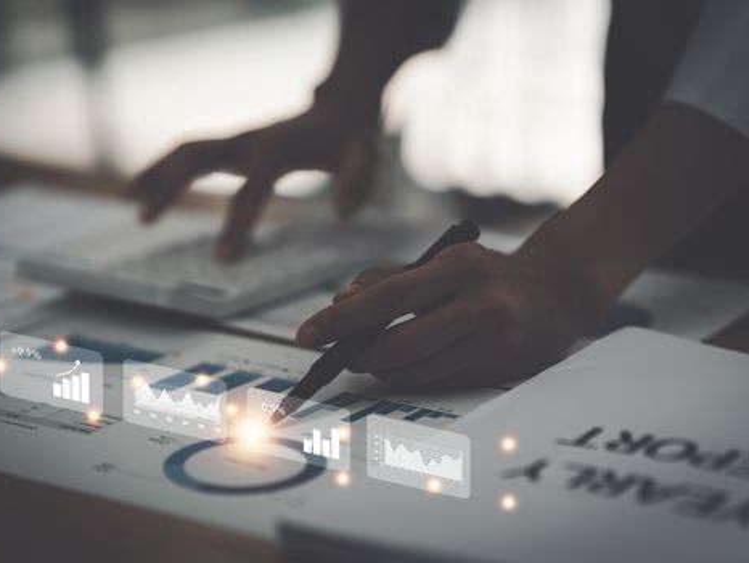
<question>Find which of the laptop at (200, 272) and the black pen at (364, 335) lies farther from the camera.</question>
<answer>The laptop.</answer>
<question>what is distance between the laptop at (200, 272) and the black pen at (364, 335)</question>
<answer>About 0.202 m.</answer>
